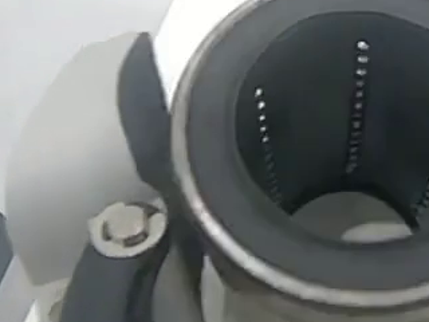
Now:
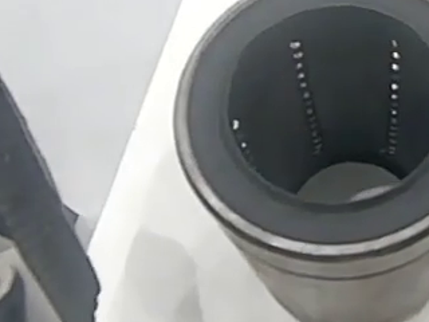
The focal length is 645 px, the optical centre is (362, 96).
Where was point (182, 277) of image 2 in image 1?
hidden
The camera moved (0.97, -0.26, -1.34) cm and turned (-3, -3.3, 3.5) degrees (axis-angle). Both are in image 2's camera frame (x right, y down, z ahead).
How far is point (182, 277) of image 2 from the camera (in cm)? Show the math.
In image 1: hidden, so can't triangulate
Estimated depth ≈ 15.6 cm
